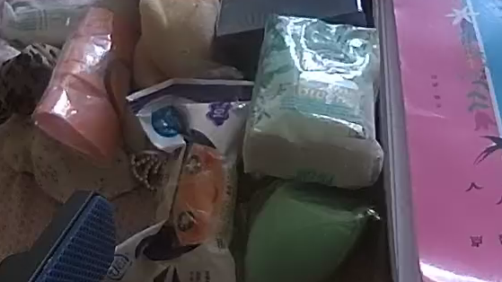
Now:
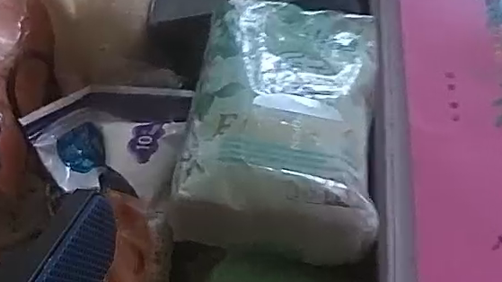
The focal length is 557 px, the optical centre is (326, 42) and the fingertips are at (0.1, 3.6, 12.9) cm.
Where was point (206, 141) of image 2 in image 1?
[270, 99]
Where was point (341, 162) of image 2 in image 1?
[359, 113]
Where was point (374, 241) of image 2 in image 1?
[381, 170]
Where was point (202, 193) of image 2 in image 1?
[269, 130]
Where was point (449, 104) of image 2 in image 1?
[433, 96]
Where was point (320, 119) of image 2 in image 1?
[344, 88]
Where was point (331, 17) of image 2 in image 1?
[348, 29]
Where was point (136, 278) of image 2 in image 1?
[213, 205]
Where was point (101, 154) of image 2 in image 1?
[182, 125]
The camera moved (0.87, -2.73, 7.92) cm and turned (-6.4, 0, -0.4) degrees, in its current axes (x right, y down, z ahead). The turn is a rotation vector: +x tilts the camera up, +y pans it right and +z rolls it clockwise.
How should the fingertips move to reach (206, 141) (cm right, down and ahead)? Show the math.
Same point in image 1: (270, 99)
Lens distortion: small
Corrected for the turn = (270, 99) rotated by (6.4, 0, 0.4) degrees = (270, 36)
Disparity in y = 36 - 141 = -105 px
Pixels from centre = 36 - 42 = -6 px
Depth = (focal length · move down - pixels from centre · move ahead) / disparity = (557 · (-2.73) - (-6) · 7.92) / (-105) = (-1520.61 - (-47.52)) / (-105) = -1473.09 / (-105) = 14.0 cm
Right of the camera = (x - centre x) · depth / focal length = (206 - 326) · 14.0 / 557 = -3.0 cm
Down from the camera = (y - centre y) · depth / focal length = (141 - 42) · 14.0 / 557 = 2.5 cm
From the fingertips = (right, down, depth) - fingertips = (-3.0, 2.5, 14.0) - (0.1, 3.6, 12.9) = (-3.1, -1.1, 1.1) cm
Between the fingers? maybe
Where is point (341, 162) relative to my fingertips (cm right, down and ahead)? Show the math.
Same point in image 1: (359, 113)
Lens distortion: small
Corrected for the turn = (359, 113) rotated by (6.4, 0, 0.4) degrees = (358, 51)
Disparity in y = 51 - 162 = -111 px
Pixels from centre = 51 - 42 = 9 px
Depth = (focal length · move down - pixels from centre · move ahead) / disparity = (557 · (-2.73) - 9 · 7.92) / (-111) = (-1520.61 - 71.28) / (-111) = -1591.89 / (-111) = 14.3 cm
Right of the camera = (x - centre x) · depth / focal length = (341 - 326) · 14.3 / 557 = 0.4 cm
Down from the camera = (y - centre y) · depth / focal length = (162 - 42) · 14.3 / 557 = 3.1 cm
From the fingertips = (right, down, depth) - fingertips = (0.4, 3.1, 14.3) - (0.1, 3.6, 12.9) = (0.3, -0.5, 1.4) cm
Between the fingers? maybe
